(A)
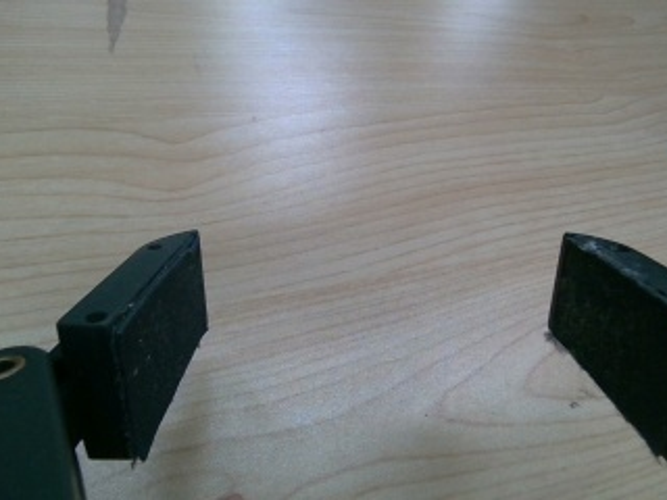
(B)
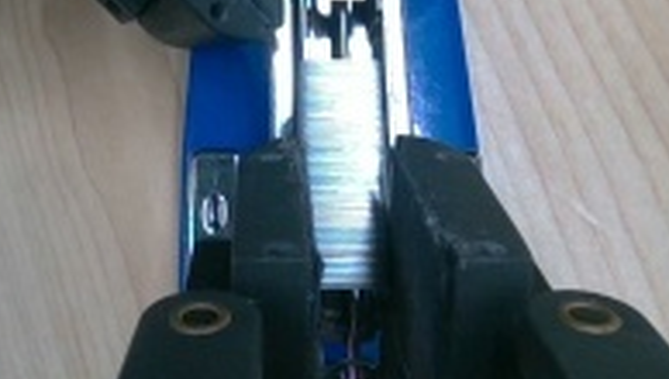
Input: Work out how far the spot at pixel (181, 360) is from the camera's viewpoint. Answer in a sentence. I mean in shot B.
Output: Looking through the camera, the spot at pixel (181, 360) is about 6.3 centimeters away.
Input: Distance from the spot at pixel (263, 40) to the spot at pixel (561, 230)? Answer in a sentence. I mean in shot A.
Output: Measured in 3D, the distance from the spot at pixel (561, 230) to the spot at pixel (263, 40) is 16.2 centimeters.
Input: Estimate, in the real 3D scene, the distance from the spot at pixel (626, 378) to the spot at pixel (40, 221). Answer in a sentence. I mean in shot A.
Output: The spot at pixel (626, 378) and the spot at pixel (40, 221) sit about 15.4 centimeters from each other.
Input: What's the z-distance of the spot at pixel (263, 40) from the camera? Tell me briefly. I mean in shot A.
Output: The depth of the spot at pixel (263, 40) is 22.2 centimeters.
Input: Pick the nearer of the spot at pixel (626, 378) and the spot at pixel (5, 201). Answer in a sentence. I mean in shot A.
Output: Of the spot at pixel (626, 378) and the spot at pixel (5, 201), nearest the camera position is the spot at pixel (626, 378).
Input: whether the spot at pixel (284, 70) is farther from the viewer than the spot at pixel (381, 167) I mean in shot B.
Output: Yes
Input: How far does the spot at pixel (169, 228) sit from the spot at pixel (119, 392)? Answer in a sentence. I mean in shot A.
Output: The spot at pixel (169, 228) lies at a distance from the spot at pixel (119, 392) of about 8.4 centimeters.
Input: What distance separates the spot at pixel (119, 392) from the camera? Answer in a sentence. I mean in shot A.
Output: The spot at pixel (119, 392) appears at a camera distance of 6.4 centimeters.
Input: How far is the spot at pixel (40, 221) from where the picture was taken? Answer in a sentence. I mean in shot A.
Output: In camera coordinates, the spot at pixel (40, 221) has a depth of 13.5 centimeters.
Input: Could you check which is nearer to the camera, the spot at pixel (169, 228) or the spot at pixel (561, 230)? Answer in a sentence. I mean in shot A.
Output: Of the two, the spot at pixel (169, 228) and the spot at pixel (561, 230), the one nearest the camera is the spot at pixel (169, 228).
